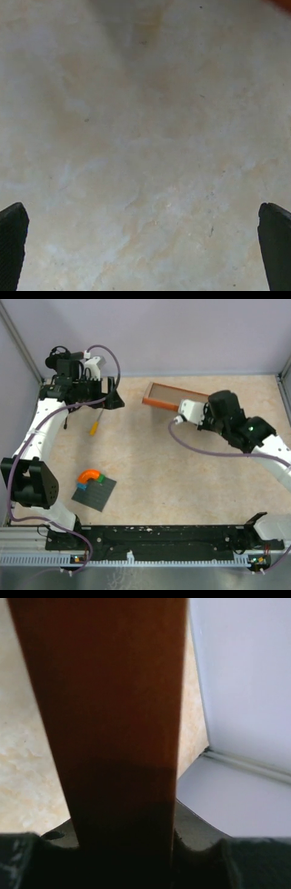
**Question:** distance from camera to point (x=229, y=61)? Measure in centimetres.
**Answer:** About 43.9 centimetres.

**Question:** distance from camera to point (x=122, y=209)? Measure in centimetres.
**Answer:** About 38.3 centimetres.

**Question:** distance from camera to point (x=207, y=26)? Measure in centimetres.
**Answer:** About 43.2 centimetres.

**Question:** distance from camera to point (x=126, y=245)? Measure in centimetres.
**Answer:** About 38.3 centimetres.

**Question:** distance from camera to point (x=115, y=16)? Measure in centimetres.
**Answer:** About 39.3 centimetres.

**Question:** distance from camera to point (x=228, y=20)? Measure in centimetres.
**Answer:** About 44.2 centimetres.

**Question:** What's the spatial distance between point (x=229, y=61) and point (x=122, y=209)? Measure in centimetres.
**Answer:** About 20.2 centimetres.

